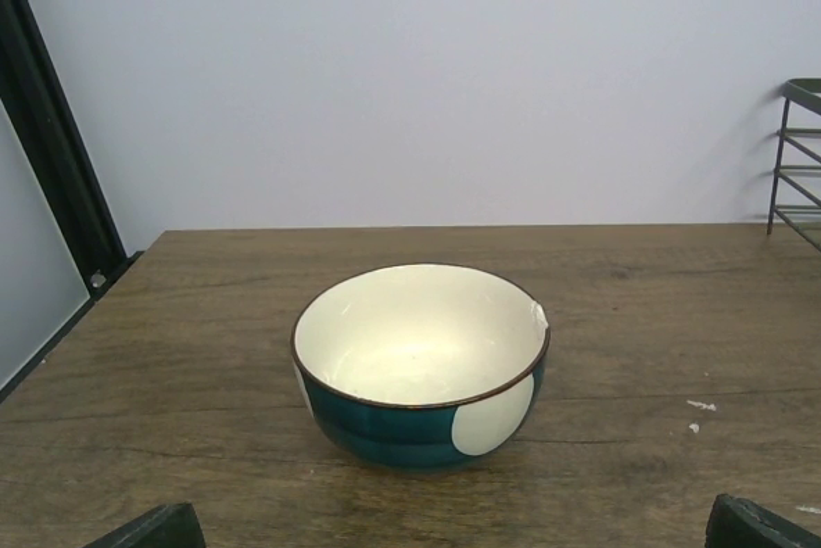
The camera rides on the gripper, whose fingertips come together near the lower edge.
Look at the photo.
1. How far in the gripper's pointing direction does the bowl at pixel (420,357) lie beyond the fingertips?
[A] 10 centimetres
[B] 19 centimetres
[B] 19 centimetres
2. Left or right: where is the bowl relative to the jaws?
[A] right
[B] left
[B] left
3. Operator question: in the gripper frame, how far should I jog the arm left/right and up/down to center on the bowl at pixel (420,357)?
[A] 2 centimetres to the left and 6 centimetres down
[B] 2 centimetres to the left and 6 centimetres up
[A] 2 centimetres to the left and 6 centimetres down
